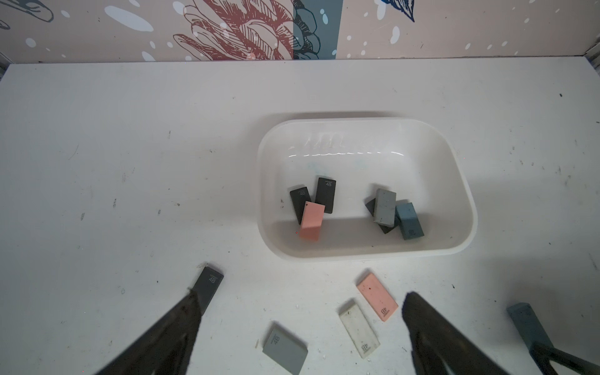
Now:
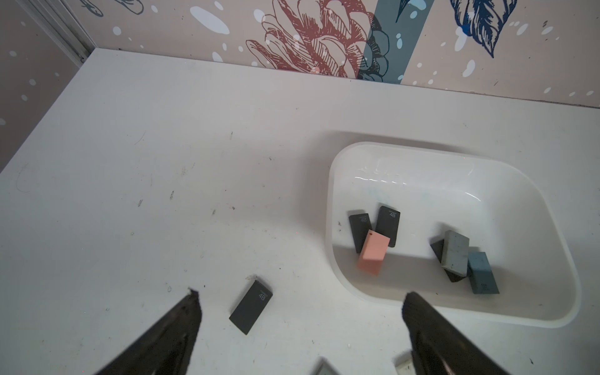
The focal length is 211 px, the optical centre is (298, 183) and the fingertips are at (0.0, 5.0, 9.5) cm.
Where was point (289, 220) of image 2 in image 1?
[233, 206]
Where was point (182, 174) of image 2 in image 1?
[123, 180]
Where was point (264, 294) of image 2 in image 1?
[214, 277]
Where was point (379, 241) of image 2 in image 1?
[315, 210]
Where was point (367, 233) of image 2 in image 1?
[304, 205]
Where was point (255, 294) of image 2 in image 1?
[206, 279]
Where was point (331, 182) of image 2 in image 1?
[261, 165]
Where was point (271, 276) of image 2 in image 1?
[221, 260]
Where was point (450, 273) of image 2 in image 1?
[382, 226]
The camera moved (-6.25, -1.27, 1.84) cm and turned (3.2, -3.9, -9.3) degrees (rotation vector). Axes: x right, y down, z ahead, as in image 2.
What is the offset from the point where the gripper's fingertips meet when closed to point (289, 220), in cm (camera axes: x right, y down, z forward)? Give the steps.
Same point in image 1: (233, 206)
Lens distortion: small
With the camera's turn undone = (233, 206) rotated by (-3.2, 3.9, 9.3) degrees = (244, 208)
Disparity in x = 244 − 289 = -45 px
Pixels from centre = 244 − 298 = -54 px
Depth = (focal length × move right − pixels from centre × move ahead) ÷ disparity = (211 × (-6.25) − (-54) × 1.84) ÷ (-45) = (-1318.75 − (-99.36)) ÷ (-45) = -1219.39 ÷ (-45) = 27.1 cm
Right of the camera ≈ -1.1 cm
Down from the camera ≈ 4.4 cm
Offset = (right, down, depth) − fingertips = (-1.1, 4.4, 27.1) − (0.0, 5.0, 9.5) = (-1.1, -0.6, 17.6) cm
Between the fingers? no
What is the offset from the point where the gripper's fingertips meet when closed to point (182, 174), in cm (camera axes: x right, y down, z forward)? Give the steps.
Same point in image 1: (123, 180)
Lens distortion: small
With the camera's turn undone = (123, 180) rotated by (-3.2, 3.9, 9.3) degrees = (148, 166)
Disparity in x = 148 − 182 = -34 px
Pixels from centre = 148 − 298 = -150 px
Depth = (focal length × move right − pixels from centre × move ahead) ÷ disparity = (211 × (-6.25) − (-150) × 1.84) ÷ (-34) = (-1318.75 − (-276)) ÷ (-34) = -1042.75 ÷ (-34) = 30.7 cm
Right of the camera = (x − centre x) × depth ÷ focal length = (182 − 298) × 30.7 ÷ 211 = -16.9 cm
Down from the camera = (y − centre y) × depth ÷ focal length = (174 − 183) × 30.7 ÷ 211 = -1.3 cm
Offset = (right, down, depth) − fingertips = (-16.9, -1.3, 30.7) − (0.0, 5.0, 9.5) = (-16.9, -6.3, 21.2) cm
Between the fingers? no
